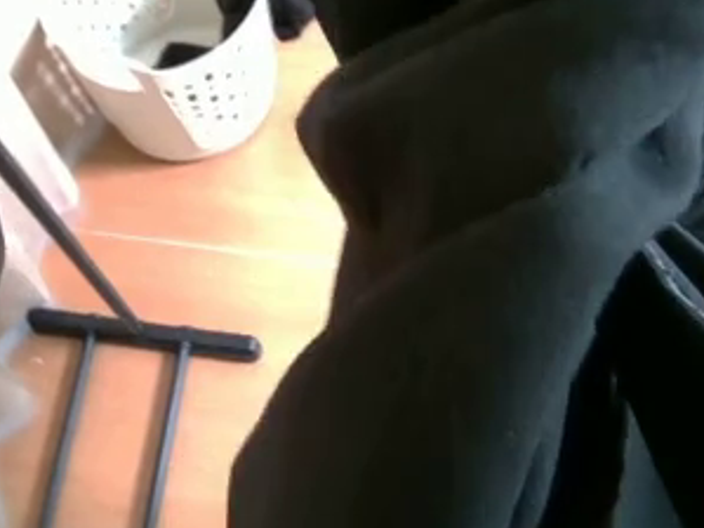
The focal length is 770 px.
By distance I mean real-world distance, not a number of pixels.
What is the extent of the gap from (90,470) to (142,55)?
83.4cm

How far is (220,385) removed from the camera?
1.266 metres

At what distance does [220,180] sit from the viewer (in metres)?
1.424

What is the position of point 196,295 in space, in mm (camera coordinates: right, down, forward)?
(-278, 56, 1331)

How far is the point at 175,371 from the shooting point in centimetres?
127.0

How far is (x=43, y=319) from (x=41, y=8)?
53.1 centimetres

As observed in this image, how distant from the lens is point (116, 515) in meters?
1.197

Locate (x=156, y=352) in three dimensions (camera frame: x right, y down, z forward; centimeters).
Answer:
(-34.2, 15.3, 130.0)

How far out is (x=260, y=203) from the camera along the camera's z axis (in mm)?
1399

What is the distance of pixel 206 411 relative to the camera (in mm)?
1251

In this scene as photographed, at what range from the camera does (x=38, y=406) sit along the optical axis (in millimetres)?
1270

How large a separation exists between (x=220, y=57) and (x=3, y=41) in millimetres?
326

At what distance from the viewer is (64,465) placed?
1226 mm

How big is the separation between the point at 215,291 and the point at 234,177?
229 millimetres

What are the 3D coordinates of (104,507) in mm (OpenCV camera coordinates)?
(-401, 394, 1201)

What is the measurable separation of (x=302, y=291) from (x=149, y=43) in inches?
25.54

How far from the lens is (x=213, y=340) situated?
126.6 cm
